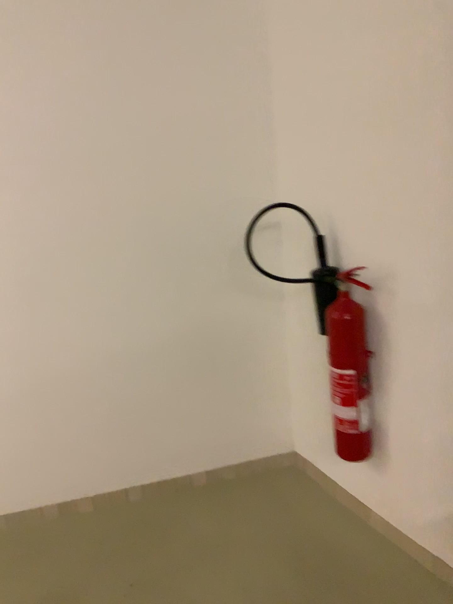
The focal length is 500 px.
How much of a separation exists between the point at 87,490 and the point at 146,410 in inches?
17.3

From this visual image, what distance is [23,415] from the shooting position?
6.96 ft

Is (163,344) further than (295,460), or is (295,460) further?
(295,460)

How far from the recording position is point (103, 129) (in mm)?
1944

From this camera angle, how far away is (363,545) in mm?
1919

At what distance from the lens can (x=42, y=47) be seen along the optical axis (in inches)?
72.3

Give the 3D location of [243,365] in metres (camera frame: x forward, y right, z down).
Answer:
(2.31, 0.08, 0.32)

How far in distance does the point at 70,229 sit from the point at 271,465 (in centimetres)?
146

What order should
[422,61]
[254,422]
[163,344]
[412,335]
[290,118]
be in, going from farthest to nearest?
[254,422] > [163,344] > [290,118] > [412,335] > [422,61]

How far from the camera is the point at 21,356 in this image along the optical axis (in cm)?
207

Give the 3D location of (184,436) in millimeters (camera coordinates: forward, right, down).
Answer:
(2324, -191, 650)

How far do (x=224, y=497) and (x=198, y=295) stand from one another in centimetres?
92

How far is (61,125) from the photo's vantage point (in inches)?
75.0

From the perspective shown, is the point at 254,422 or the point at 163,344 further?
the point at 254,422

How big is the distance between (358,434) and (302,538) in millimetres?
517

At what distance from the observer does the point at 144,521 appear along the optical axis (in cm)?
216

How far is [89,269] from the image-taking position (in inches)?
80.8

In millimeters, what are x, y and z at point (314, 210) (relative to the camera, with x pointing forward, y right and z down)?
(1982, 347, -335)

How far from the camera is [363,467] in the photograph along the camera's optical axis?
2020 millimetres

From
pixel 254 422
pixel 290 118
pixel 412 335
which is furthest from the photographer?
pixel 254 422

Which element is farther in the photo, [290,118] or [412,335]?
[290,118]

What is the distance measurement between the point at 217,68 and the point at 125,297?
99 cm

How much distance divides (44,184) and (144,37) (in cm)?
67
